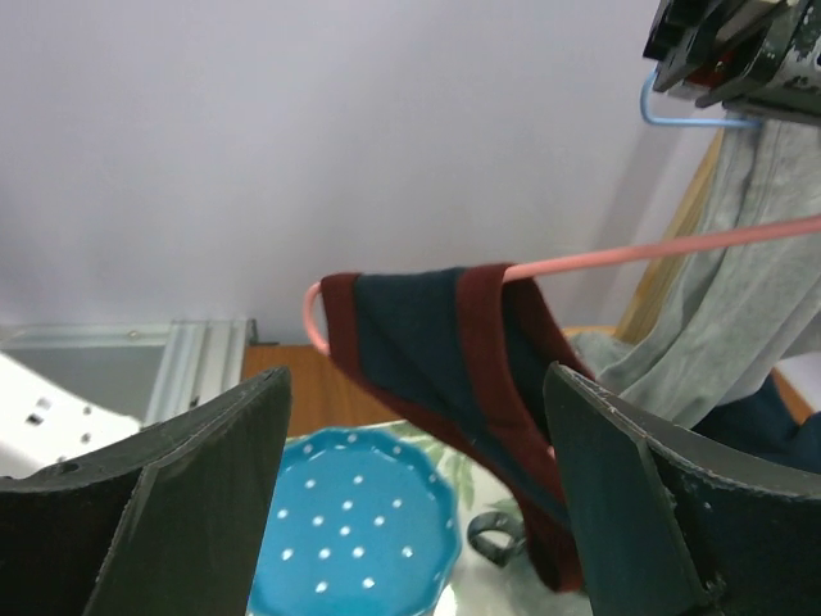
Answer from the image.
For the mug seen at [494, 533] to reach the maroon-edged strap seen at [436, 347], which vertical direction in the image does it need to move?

up

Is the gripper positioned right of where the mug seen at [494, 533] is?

nope

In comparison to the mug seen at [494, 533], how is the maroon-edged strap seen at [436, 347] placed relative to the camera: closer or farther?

closer

